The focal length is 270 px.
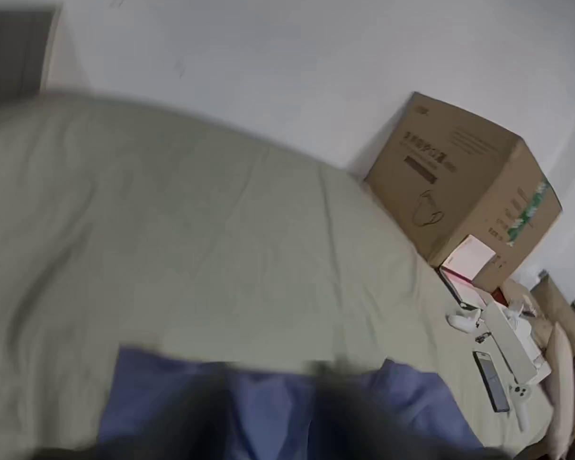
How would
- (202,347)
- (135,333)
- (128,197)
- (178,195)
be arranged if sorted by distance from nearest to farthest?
(135,333)
(202,347)
(128,197)
(178,195)

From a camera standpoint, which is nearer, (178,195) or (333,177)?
(178,195)

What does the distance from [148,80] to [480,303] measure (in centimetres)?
143.6

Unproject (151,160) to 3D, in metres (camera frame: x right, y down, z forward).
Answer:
(-0.291, -0.156, 0.524)

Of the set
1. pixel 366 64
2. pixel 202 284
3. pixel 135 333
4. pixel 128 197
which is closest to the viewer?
pixel 135 333

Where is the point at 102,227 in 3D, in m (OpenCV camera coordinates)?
(-0.253, -0.008, 0.314)

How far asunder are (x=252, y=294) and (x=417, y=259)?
0.60 metres

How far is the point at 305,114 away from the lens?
41.41 inches

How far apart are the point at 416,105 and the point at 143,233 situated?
1.17 m

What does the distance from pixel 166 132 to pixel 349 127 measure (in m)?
0.76

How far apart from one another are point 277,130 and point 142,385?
41.17 inches

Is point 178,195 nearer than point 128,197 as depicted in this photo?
No

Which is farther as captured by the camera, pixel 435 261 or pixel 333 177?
pixel 333 177

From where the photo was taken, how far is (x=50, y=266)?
226mm

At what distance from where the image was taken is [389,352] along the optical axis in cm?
37.3

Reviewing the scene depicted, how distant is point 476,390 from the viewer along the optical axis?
1.288 feet

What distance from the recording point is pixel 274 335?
307mm

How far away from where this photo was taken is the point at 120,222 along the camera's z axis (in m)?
0.34

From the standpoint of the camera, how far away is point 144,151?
544mm

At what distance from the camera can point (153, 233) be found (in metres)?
0.35

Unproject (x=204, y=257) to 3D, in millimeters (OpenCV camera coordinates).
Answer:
(-115, 38, 361)

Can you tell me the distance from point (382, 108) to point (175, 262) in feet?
3.63

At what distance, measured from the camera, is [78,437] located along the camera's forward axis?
12.2 cm
